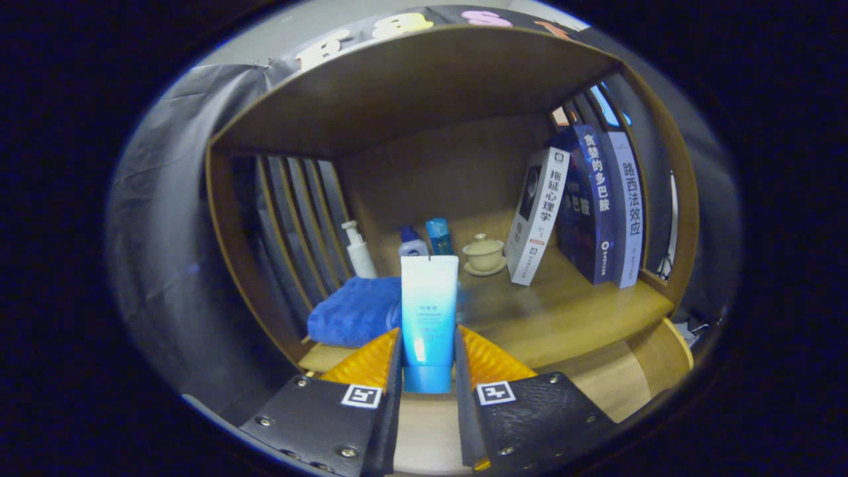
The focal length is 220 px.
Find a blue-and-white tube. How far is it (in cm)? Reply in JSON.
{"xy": [430, 292], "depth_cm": 12.5}
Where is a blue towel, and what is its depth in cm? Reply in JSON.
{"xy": [355, 311], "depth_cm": 26.3}
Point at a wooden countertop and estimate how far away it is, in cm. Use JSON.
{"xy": [570, 311], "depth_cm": 22.9}
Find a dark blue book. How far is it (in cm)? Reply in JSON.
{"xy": [597, 199], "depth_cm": 21.9}
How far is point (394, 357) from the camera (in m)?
0.098
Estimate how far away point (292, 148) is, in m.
0.302
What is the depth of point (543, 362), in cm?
16.9
